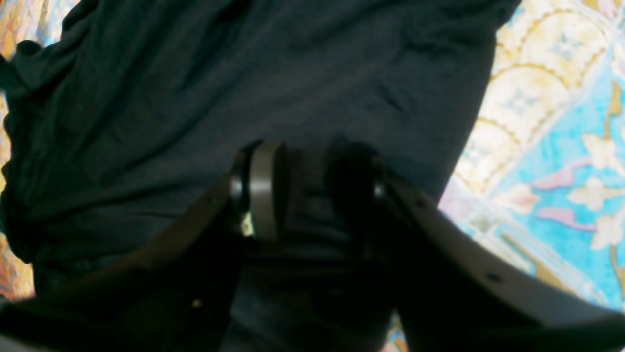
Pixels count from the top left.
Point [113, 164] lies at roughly 20.5 centimetres from the camera.
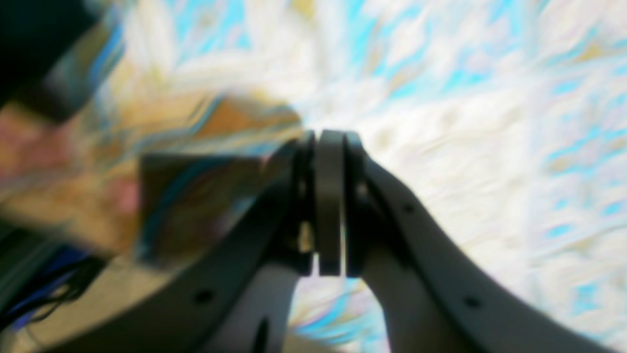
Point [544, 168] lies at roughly 17.4 centimetres from the camera.
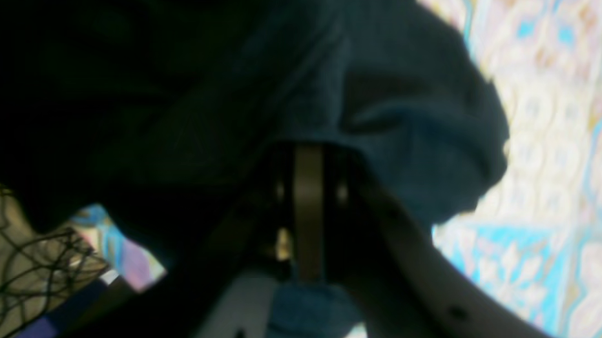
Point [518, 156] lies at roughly 21.9 centimetres from the camera.
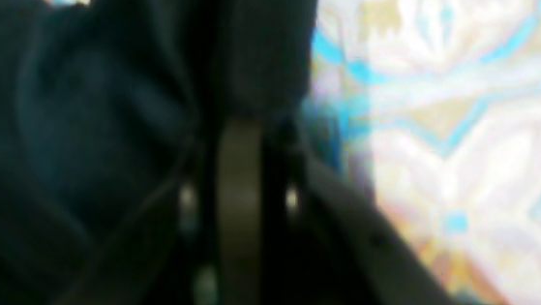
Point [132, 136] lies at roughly 17.1 centimetres from the camera.
